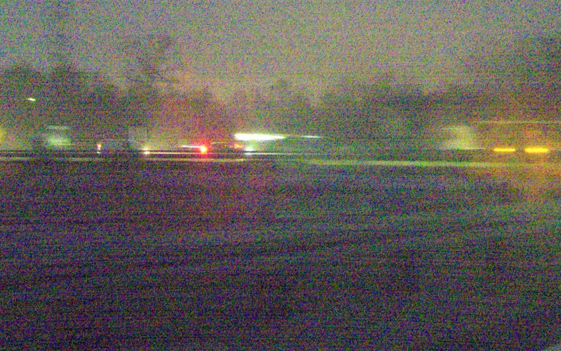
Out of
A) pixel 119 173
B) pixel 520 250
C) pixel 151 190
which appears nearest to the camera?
pixel 520 250

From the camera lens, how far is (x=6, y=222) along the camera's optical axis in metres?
7.92

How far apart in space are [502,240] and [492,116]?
54.8 metres

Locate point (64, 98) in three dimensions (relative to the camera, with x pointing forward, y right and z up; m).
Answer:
(27.98, -11.81, 4.04)

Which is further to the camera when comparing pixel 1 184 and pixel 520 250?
pixel 1 184

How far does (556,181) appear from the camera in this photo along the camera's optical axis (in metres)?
17.6

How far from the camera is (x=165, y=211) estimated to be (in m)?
9.26

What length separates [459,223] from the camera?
4982 mm

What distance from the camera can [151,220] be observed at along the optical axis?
27.4ft

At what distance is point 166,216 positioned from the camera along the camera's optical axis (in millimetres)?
8895

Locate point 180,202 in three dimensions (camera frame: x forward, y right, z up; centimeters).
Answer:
(1041, -198, -50)

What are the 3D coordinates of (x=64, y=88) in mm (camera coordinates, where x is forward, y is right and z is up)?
(27763, -11733, 4486)

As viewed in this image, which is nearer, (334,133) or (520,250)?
(334,133)

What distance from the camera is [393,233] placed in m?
4.45

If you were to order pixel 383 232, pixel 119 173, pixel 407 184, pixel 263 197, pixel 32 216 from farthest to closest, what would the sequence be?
pixel 119 173 → pixel 407 184 → pixel 263 197 → pixel 32 216 → pixel 383 232

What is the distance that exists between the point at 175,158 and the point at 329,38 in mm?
26725

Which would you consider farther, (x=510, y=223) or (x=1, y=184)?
(x=1, y=184)

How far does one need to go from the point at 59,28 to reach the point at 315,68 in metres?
27.2

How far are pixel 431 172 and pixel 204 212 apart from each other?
13.8 m

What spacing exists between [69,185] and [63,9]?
1787 cm

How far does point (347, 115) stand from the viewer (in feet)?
13.2

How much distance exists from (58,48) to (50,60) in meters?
0.76

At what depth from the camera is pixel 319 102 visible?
13.3 feet
